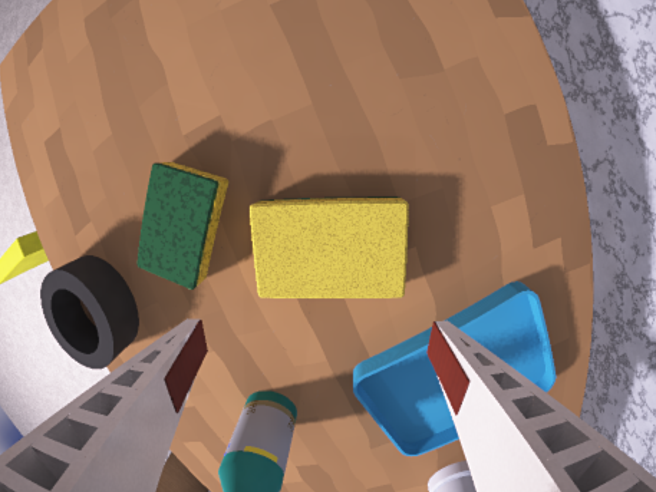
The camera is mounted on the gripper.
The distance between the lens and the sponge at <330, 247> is 226 millimetres.
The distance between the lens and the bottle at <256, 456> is 214 millimetres.
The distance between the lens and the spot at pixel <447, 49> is 204 millimetres.
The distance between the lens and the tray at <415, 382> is 280 millimetres.
